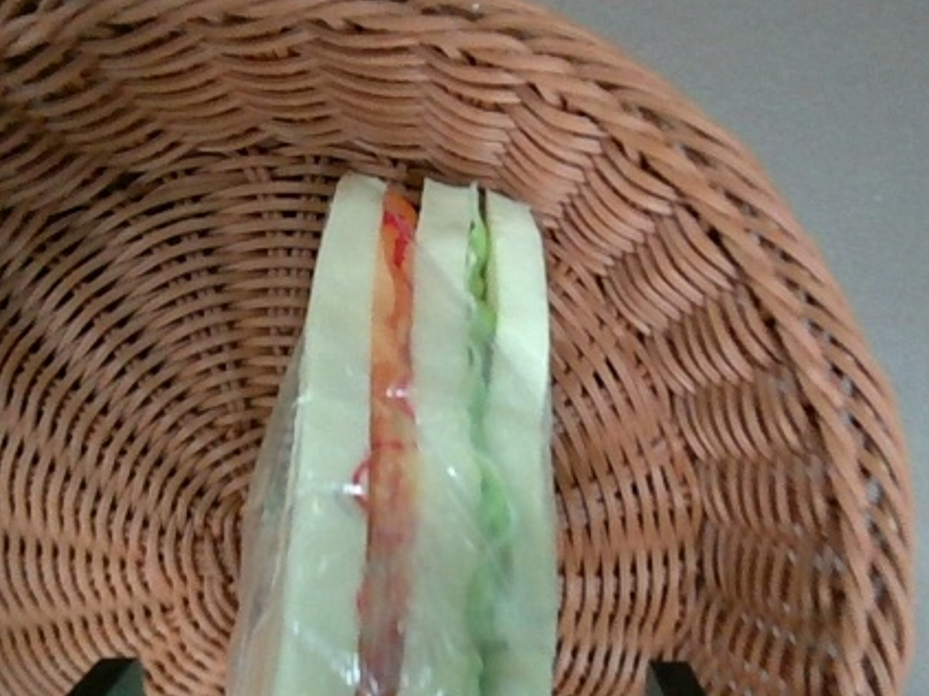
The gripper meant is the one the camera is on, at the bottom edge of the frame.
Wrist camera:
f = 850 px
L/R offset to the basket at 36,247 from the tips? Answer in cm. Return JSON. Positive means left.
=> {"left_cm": 9.8}
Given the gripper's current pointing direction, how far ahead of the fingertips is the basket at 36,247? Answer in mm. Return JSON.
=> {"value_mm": 70}
